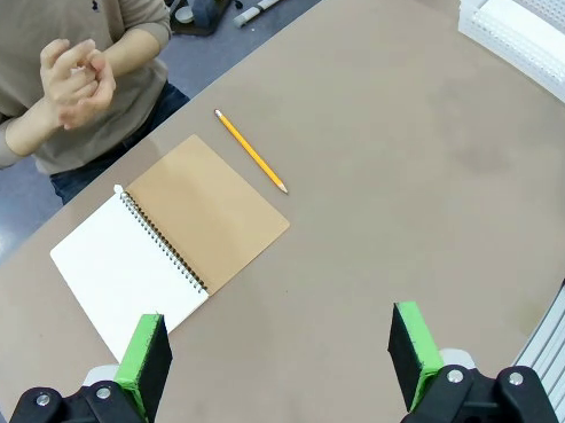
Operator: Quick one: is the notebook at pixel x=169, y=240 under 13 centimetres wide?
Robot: no
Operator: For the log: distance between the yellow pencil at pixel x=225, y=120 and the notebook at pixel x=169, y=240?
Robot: around 19.6 centimetres
